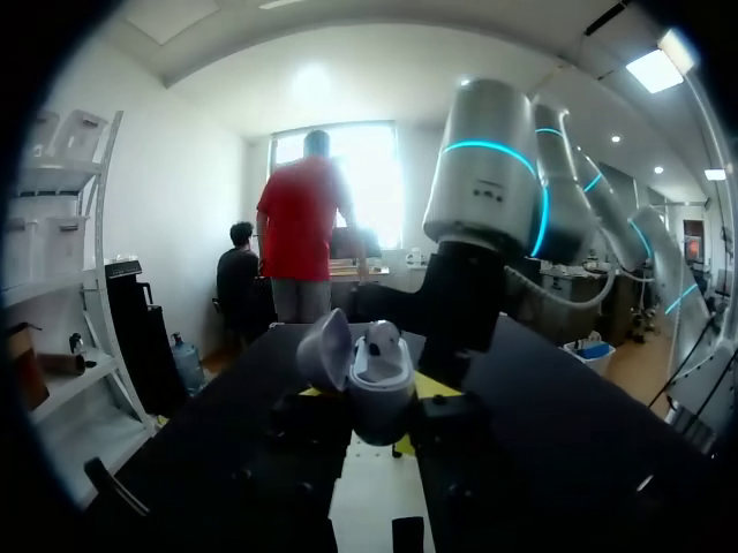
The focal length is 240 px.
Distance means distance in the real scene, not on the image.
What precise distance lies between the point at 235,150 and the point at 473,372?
331.6cm

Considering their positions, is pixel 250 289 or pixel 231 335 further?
pixel 231 335

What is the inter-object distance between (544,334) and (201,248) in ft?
10.556

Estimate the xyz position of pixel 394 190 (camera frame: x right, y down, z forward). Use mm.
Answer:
(176, -1068, 2702)

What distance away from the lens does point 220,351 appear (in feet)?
6.569

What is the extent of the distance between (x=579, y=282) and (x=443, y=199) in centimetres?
170.0

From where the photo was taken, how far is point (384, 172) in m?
2.666

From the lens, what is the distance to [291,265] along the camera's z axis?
47.13 inches

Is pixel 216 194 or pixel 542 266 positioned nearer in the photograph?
pixel 542 266

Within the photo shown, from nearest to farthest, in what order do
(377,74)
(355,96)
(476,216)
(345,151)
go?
(476,216) → (377,74) → (355,96) → (345,151)

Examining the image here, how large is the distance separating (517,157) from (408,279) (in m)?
2.415

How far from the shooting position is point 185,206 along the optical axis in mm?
1625

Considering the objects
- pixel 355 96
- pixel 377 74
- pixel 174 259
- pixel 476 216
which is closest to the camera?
pixel 476 216

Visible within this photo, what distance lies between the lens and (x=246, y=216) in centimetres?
273.9

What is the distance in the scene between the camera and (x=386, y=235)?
279.0 centimetres

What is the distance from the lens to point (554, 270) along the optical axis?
4.979 feet

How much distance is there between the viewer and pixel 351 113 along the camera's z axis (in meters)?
2.345

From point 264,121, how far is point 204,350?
2.652 metres

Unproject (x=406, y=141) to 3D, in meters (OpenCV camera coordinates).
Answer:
(0.325, -1.722, 2.602)

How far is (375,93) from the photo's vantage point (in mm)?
1977

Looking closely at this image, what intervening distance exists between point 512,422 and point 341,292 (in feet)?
6.838

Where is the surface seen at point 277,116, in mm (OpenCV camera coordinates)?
(-1200, -1932, 2172)

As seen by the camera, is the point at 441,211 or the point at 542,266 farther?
the point at 542,266
